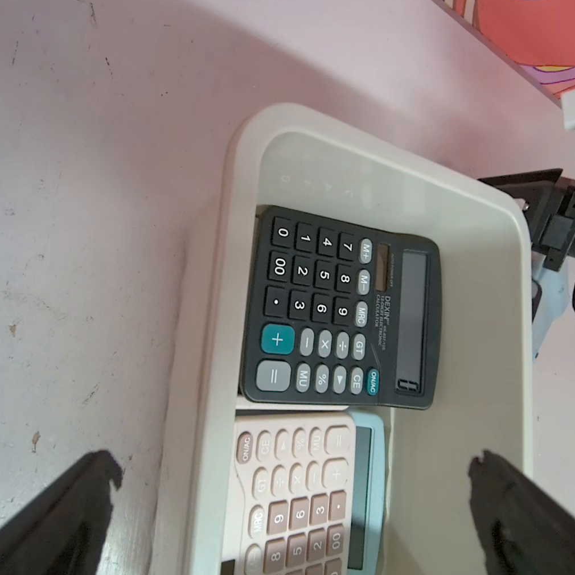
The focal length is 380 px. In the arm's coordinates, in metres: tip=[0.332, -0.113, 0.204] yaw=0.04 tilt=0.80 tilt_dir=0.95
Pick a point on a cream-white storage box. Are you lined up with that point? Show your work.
Cream-white storage box: pixel (207, 373)
Where the gripper would land if lowered vertically: (219, 429)
Gap right in the image ≈ -0.004 m
Gap up in the image ≈ 0.018 m
Image right, in the arm's axes = (cos(yaw), sin(yaw)) = (cos(0.04), sin(0.04)) = (0.999, 0.040)
Image up, in the arm's axes = (-sin(yaw), cos(yaw)) = (-0.040, 0.999)
Move = gap right × image right + gap up × image up = -0.004 × (0.999, 0.040) + 0.018 × (-0.040, 0.999) = (-0.005, 0.018) m
Goal = tip + move = (0.332, -0.113) + (-0.005, 0.018) = (0.327, -0.095) m
Distance to move = √((-0.005)² + 0.018²) = 0.019 m
Lined up (within 0.02 m)? 0.019 < 0.02, so yes
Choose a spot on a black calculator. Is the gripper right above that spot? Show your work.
Black calculator: pixel (337, 303)
Where the gripper would land if lowered vertically: (219, 429)
Gap right in the image ≈ 0.115 m
Gap up in the image ≈ 0.044 m
Image right, in the arm's axes = (cos(yaw), sin(yaw)) = (cos(0.04), sin(0.04)) = (0.999, 0.040)
Image up, in the arm's axes = (-sin(yaw), cos(yaw)) = (-0.040, 0.999)
Move = gap right × image right + gap up × image up = 0.115 × (0.999, 0.040) + 0.044 × (-0.040, 0.999) = (0.113, 0.049) m
Goal = tip + move = (0.332, -0.113) + (0.113, 0.049) = (0.445, -0.064) m
Distance to move = √(0.113² + 0.049²) = 0.123 m
Lined up (within 0.02 m)? 0.123 ≥ 0.02, so no
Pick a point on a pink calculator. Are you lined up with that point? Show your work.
Pink calculator: pixel (296, 510)
Where the gripper would land if lowered vertically: (219, 429)
Gap right in the image ≈ 0.097 m
Gap up in the image ≈ -0.086 m
Image right, in the arm's axes = (cos(yaw), sin(yaw)) = (cos(0.04), sin(0.04)) = (0.999, 0.040)
Image up, in the arm's axes = (-sin(yaw), cos(yaw)) = (-0.040, 0.999)
Move = gap right × image right + gap up × image up = 0.097 × (0.999, 0.040) + (-0.086) × (-0.040, 0.999) = (0.100, -0.082) m
Goal = tip + move = (0.332, -0.113) + (0.100, -0.082) = (0.432, -0.195) m
Distance to move = √(0.100² + (-0.082)²) = 0.129 m
Lined up (within 0.02 m)? 0.129 ≥ 0.02, so no
